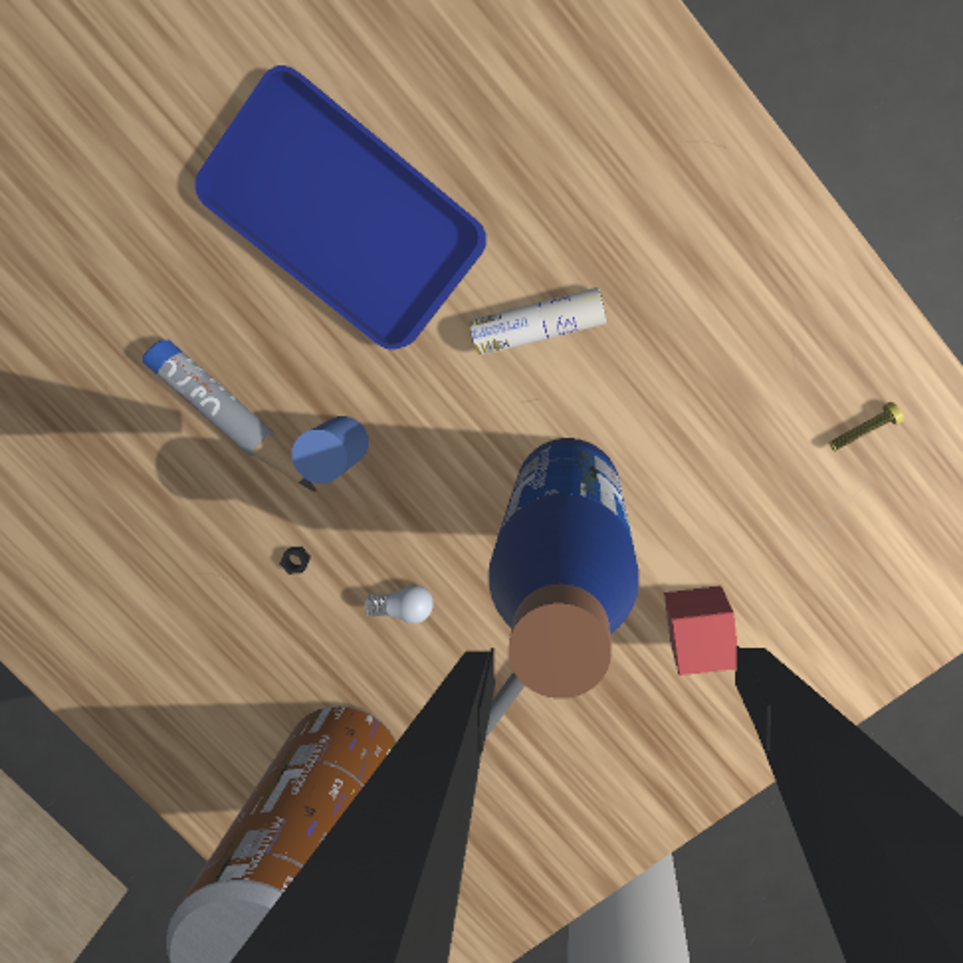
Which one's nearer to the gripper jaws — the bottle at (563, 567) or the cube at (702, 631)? bottle
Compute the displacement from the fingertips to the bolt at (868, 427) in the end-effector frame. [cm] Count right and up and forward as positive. 14.0, 2.6, 18.8
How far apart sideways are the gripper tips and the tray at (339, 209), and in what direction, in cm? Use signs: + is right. -12.3
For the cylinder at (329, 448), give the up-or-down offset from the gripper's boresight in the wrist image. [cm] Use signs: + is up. 1.8
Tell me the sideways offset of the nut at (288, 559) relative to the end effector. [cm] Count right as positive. -16.2
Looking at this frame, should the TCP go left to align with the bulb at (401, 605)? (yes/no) Yes
